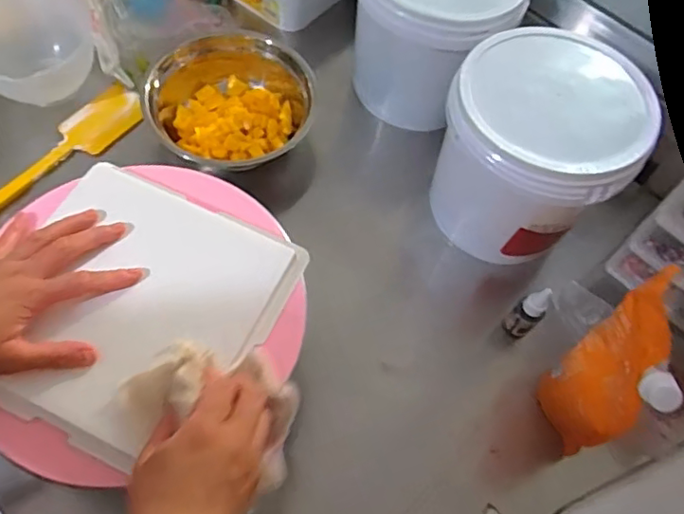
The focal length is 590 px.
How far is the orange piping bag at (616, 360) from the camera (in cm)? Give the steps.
Edges: (540, 409), (679, 271)
Physical size ≈ 18.3 cm
Size in the image = √((679 − 540)² + (409 − 271)²) = 196 px
Distance from the camera = focal length × physical size ÷ size in the image = 590 × 18.3 ÷ 196 = 55.1 cm
